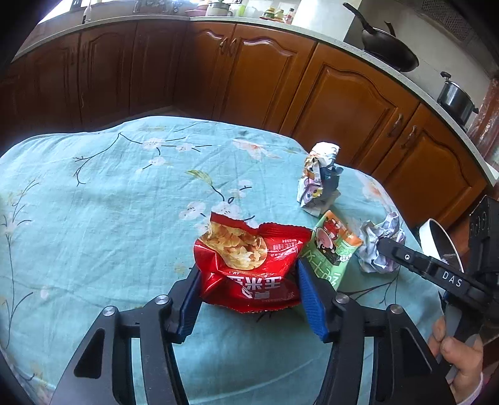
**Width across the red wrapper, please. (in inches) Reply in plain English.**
The width across the red wrapper works out to 2.3 inches.

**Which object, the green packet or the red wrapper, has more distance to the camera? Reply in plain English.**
Of the green packet and the red wrapper, the more distant from the viewpoint is the green packet.

